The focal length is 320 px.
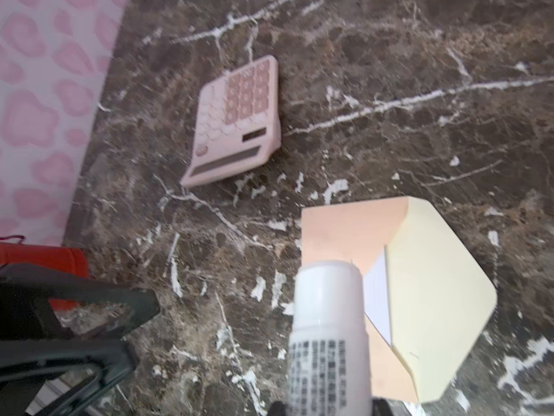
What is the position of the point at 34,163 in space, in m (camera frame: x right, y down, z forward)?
(-0.410, -0.071, 0.621)

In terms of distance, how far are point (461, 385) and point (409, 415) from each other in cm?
4.9

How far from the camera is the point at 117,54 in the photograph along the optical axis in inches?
23.58

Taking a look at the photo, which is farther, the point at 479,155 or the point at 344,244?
the point at 344,244

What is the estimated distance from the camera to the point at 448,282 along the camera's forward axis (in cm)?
24.0

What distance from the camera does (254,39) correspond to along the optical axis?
1.374ft

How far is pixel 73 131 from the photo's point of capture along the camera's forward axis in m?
0.659

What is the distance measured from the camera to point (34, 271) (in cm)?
19.7

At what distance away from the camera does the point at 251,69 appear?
390 millimetres

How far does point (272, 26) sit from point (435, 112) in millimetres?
240

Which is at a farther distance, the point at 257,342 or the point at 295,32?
the point at 295,32

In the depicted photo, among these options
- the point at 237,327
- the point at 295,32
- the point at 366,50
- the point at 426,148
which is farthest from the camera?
the point at 295,32

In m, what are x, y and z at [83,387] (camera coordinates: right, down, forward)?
(-0.083, 0.074, 0.154)

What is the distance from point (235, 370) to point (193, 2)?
487 mm

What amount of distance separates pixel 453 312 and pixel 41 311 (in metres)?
0.273

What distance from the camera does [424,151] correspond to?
27.2 cm

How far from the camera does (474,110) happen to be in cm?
25.3

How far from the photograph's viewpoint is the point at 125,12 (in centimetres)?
61.0

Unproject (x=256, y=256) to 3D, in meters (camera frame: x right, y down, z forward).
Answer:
(-0.020, 0.051, 0.359)

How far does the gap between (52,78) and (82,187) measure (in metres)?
0.197

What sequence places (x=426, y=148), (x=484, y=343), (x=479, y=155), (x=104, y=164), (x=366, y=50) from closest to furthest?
1. (x=484, y=343)
2. (x=479, y=155)
3. (x=426, y=148)
4. (x=366, y=50)
5. (x=104, y=164)

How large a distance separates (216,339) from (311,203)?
18.1cm
